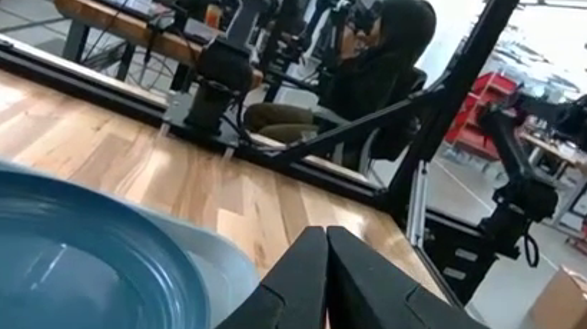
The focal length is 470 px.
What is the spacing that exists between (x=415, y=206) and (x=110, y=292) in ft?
1.744

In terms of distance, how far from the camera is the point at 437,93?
77.4cm

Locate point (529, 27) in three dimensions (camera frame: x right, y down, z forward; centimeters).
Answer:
(240.1, -139.4, 474.3)

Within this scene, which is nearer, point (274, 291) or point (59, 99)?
point (274, 291)

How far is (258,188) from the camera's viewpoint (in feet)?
2.257

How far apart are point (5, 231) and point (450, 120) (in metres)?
0.666

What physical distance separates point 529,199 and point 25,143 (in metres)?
0.812

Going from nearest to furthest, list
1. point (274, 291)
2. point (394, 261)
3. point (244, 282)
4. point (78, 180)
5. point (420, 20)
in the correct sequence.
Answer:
point (274, 291) < point (244, 282) < point (78, 180) < point (394, 261) < point (420, 20)

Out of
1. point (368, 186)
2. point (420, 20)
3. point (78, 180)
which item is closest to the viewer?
point (78, 180)

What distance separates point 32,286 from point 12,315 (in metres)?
0.033

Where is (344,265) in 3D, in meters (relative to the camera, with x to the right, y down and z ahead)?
(0.009, 0.018, 0.084)

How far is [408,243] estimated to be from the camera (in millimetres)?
731

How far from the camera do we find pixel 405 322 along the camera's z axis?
0.206 ft

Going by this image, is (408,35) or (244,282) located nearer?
(244,282)

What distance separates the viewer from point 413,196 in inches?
30.48

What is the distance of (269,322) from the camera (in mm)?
62

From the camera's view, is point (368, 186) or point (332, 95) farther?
point (332, 95)

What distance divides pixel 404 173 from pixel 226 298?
1.615ft

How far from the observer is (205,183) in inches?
24.35

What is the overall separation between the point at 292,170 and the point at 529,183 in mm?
434

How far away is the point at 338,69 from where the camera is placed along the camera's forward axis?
6.869ft

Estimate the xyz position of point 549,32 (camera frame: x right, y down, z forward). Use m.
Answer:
(2.594, -1.344, 4.721)

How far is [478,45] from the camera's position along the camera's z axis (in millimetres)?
746
